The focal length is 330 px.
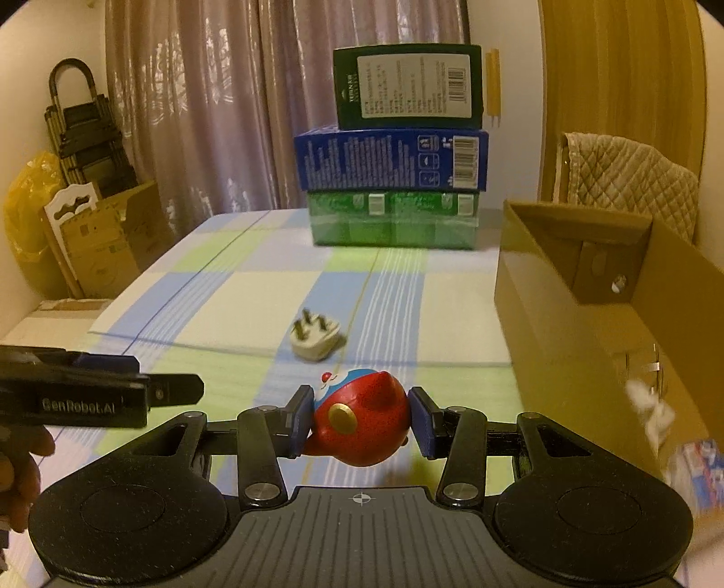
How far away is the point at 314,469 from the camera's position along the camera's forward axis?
23.6 centimetres

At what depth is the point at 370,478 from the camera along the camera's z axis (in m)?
0.226

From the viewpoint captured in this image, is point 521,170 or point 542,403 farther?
point 521,170

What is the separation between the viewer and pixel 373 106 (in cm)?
40.4

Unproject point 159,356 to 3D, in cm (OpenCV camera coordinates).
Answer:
(-24.3, 5.3, 35.5)

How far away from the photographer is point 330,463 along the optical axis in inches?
9.42

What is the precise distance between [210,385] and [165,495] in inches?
11.43

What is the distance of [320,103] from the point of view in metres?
1.257

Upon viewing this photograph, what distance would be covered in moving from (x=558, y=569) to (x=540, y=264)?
8.71 inches

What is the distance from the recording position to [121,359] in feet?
0.666

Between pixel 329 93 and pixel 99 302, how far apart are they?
1273 mm

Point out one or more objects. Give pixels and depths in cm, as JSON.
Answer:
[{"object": "red-and-blue cartoon figurine", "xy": [362, 420], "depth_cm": 11.4}]

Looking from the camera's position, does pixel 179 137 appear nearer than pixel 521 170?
No

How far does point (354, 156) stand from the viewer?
450mm

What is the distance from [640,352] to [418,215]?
358 millimetres

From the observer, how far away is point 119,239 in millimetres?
948

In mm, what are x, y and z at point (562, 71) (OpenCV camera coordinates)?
(399, -478, 453)

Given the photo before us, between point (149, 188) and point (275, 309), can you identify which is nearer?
point (275, 309)
